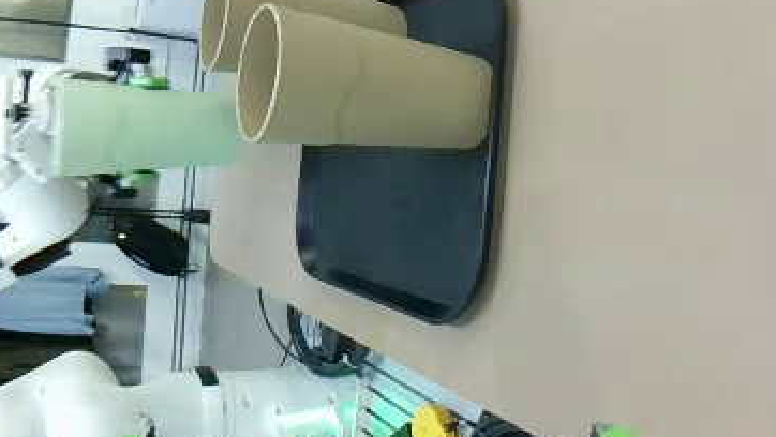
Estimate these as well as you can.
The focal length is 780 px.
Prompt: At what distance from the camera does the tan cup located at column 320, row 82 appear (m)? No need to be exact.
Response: Approximately 0.44 m

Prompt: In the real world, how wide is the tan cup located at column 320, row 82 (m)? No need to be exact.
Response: Approximately 0.07 m

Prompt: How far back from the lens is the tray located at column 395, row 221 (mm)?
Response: Approximately 633 mm

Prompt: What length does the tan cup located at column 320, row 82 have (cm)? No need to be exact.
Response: Approximately 17 cm

